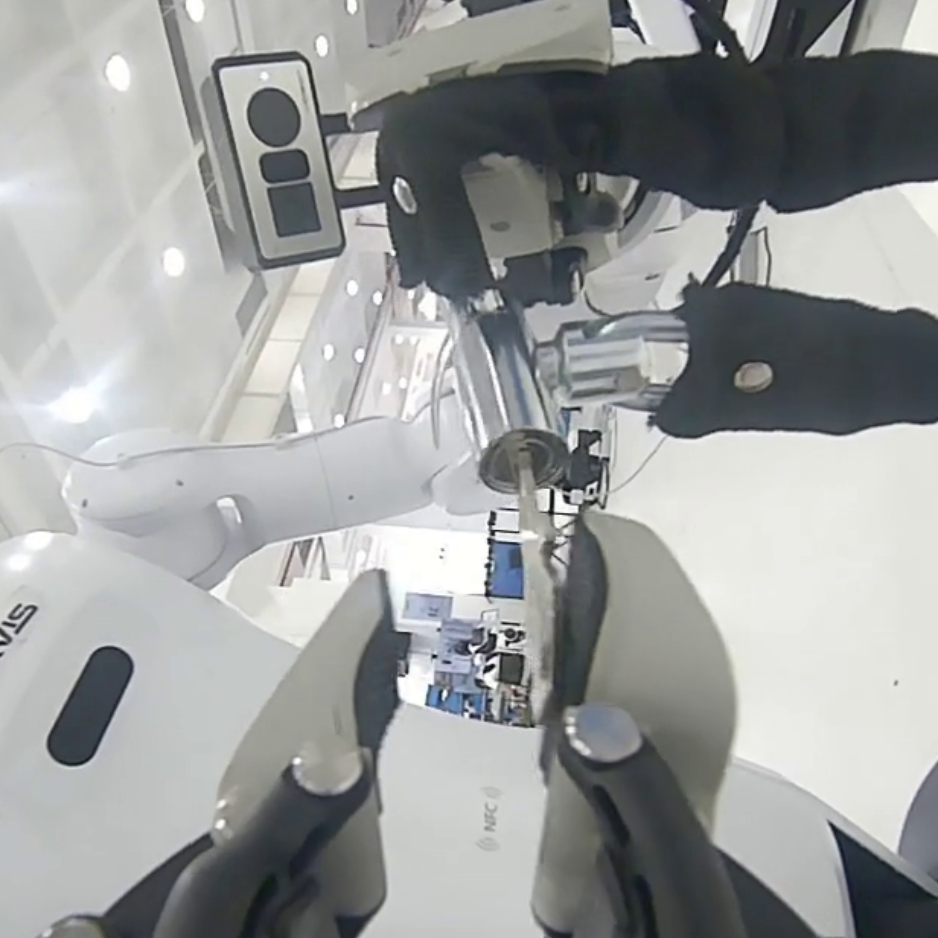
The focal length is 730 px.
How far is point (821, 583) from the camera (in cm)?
173.4
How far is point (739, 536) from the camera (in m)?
2.25
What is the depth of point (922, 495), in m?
1.42
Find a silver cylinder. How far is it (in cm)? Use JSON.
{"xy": [513, 425], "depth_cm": 15.3}
